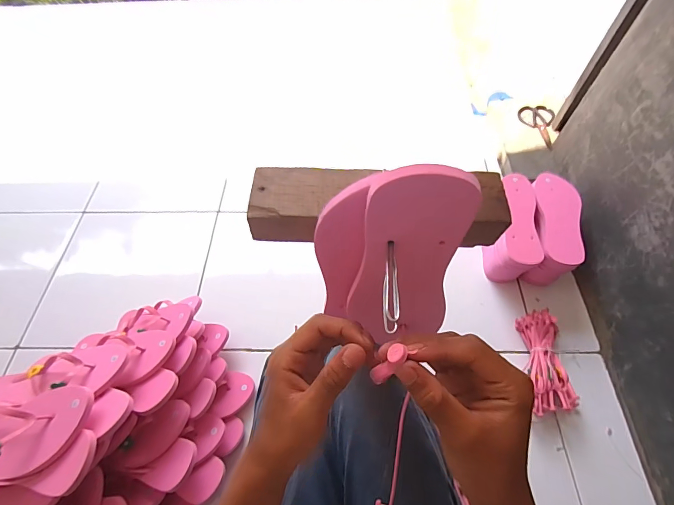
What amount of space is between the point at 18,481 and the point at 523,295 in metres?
0.951

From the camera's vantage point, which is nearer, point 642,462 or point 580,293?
point 642,462

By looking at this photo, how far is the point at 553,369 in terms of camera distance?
0.703 meters

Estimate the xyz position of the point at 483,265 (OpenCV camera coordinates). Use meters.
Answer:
(0.366, 0.033, 0.883)

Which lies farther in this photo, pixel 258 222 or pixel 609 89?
pixel 609 89

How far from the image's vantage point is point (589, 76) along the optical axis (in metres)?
0.855

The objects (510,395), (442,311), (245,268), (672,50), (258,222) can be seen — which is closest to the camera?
(510,395)

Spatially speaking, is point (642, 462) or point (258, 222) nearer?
point (258, 222)

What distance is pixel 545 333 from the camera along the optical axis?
0.745m

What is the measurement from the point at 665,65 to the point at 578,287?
0.466m

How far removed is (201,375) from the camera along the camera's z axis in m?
0.675

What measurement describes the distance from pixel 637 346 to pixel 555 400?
0.187 metres

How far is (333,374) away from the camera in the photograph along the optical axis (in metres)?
0.246

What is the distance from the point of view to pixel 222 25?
207.3 cm

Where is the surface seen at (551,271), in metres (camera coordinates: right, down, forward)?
(0.457, 0.040, 0.756)

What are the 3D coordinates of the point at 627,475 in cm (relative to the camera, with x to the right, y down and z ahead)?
(53.3, 40.9, 65.0)

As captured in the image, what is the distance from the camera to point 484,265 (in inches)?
34.72

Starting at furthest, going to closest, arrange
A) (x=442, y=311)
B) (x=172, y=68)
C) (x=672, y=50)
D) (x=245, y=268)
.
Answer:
(x=172, y=68) > (x=245, y=268) > (x=672, y=50) > (x=442, y=311)

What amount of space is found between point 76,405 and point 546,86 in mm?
1559

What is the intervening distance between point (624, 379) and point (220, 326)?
83.2 centimetres

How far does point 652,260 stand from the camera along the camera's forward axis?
0.653 m

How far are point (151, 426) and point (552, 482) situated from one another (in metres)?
0.721

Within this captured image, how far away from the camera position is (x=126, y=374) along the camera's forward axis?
56.9 centimetres
